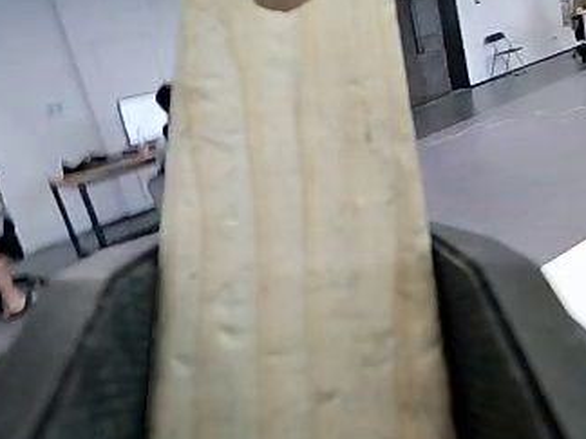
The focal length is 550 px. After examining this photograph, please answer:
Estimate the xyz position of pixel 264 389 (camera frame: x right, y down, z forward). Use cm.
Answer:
(-0.4, 2.3, 7.3)

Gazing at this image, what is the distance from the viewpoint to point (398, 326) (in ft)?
0.249

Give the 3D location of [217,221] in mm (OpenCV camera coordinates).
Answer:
(-11, 0, 80)

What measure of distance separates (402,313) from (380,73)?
3.7 centimetres

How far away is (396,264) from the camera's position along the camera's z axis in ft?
0.259

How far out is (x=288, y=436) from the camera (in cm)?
7.2

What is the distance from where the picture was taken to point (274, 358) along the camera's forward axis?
0.245 ft

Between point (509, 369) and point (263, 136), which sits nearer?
point (509, 369)

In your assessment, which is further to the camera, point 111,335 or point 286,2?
point 286,2

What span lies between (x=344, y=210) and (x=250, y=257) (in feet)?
0.050

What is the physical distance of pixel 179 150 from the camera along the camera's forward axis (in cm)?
8.5

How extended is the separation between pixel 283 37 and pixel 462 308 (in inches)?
1.95

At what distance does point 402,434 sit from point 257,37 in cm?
6.2

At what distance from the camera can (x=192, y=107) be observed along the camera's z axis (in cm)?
8.6

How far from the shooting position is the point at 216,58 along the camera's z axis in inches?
3.43

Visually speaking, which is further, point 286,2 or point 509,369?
point 286,2

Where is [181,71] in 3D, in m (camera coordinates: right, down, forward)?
(-0.018, -0.024, 0.088)

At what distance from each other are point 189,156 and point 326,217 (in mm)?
24

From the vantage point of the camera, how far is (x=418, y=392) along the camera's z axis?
73 mm

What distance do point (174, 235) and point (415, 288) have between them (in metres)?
0.036

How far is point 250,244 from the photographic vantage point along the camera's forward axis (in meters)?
0.079
